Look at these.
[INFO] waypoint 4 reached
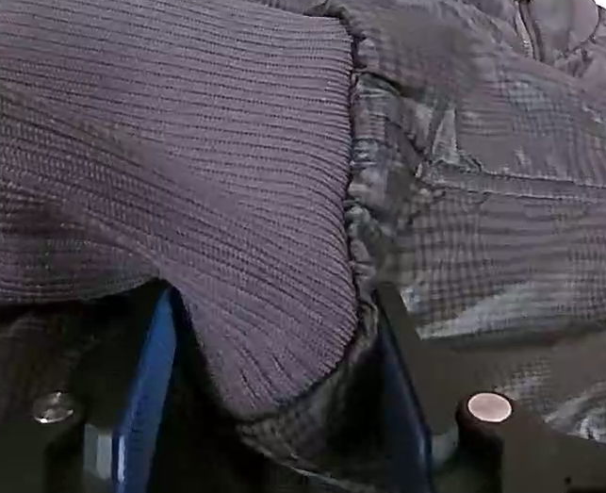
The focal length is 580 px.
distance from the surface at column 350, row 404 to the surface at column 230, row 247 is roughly 38 mm
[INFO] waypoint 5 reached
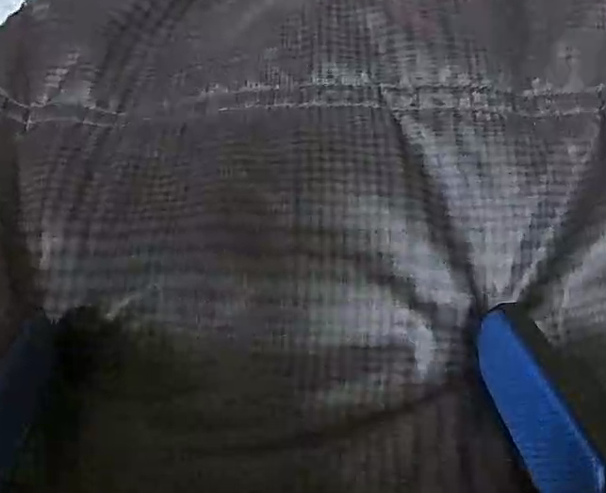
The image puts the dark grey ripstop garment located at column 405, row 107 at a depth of 142 mm.
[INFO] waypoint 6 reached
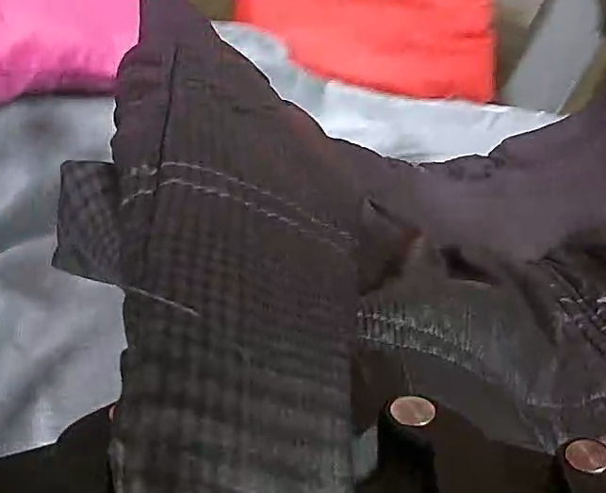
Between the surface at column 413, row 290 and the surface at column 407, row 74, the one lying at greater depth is the surface at column 407, row 74.
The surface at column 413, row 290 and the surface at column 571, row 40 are 1141 mm apart.
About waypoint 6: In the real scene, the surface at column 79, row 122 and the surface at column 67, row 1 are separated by 105 mm, point to point.
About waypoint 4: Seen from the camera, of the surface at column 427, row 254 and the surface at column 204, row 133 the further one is the surface at column 427, row 254.
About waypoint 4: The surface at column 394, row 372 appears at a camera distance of 95 mm.
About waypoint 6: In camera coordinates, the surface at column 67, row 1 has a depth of 354 mm.
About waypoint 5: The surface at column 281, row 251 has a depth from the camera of 127 mm.
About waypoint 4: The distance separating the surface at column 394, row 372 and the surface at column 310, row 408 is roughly 20 mm.
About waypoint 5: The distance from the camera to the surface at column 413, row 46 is 150 mm.
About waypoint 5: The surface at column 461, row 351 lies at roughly 118 mm from the camera.
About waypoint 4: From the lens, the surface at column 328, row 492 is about 115 mm away.
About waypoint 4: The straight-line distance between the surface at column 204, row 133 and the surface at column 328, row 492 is 80 mm.
